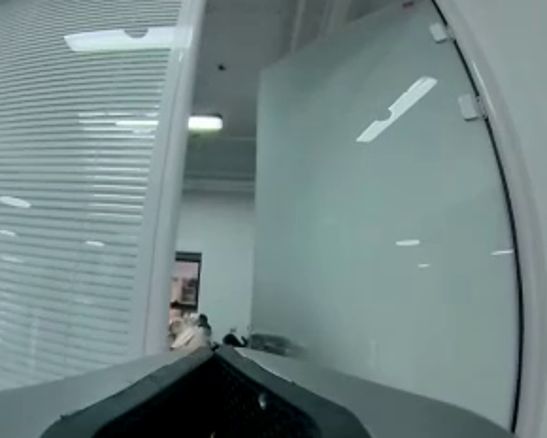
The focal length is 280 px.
Checking the surface at (x=42, y=365) against the surface at (x=285, y=399), the farther from the camera turns out to be the surface at (x=42, y=365).
Seen from the camera, the surface at (x=104, y=155) lies at a depth of 0.614 m.
The z-distance from the camera to the surface at (x=161, y=233) is 0.595 m.
The surface at (x=83, y=231) lies at a distance from the surface at (x=104, y=155) of about 0.200 m.
A string stretched from the surface at (x=161, y=233) to the surface at (x=285, y=399) would measure 0.580 m.
The surface at (x=27, y=91) is at a depth of 0.608 m.
Relative to the camera, the surface at (x=65, y=235) sits at a depth of 0.548 m.
